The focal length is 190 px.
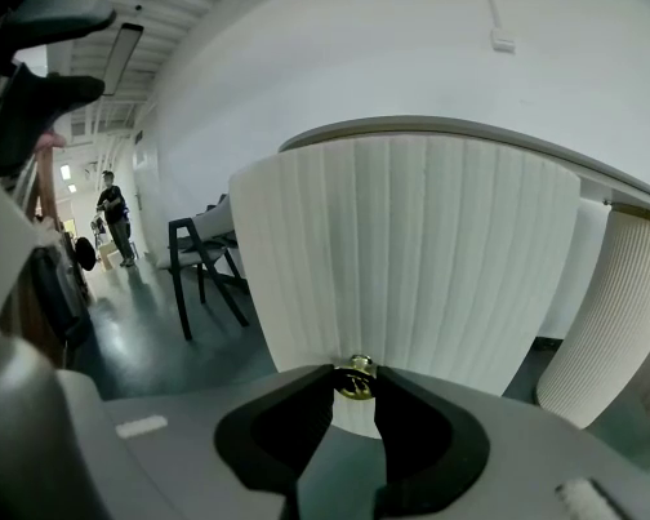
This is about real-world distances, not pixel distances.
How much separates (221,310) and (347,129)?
4.378ft

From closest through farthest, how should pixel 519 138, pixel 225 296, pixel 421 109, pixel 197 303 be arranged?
1. pixel 519 138
2. pixel 421 109
3. pixel 225 296
4. pixel 197 303

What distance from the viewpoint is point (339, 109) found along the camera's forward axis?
73.5 centimetres

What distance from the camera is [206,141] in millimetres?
1229

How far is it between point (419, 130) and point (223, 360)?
1091mm

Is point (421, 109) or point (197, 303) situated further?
point (197, 303)

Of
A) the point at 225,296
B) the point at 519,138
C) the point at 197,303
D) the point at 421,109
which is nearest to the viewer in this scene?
the point at 519,138

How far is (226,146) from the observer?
44.95 inches

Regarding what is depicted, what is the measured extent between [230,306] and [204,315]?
366mm

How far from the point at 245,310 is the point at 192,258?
468 millimetres

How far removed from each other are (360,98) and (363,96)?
0.015 metres

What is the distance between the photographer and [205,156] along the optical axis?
4.195 feet

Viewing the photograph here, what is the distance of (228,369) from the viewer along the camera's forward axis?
79.7 centimetres

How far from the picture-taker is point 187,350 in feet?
2.992

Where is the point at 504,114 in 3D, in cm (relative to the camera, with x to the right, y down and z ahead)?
(61.3, -54.8, 42.2)

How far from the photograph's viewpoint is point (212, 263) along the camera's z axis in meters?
0.904

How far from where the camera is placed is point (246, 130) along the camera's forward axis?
3.360 ft

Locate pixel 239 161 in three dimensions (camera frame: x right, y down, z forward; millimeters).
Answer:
(-541, -600, 1123)

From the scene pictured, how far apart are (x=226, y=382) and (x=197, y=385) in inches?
5.73

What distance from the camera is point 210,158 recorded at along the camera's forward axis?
1252 millimetres

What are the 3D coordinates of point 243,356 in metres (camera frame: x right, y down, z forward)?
(-0.407, 0.456, 0.863)

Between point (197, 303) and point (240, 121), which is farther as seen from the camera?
point (197, 303)
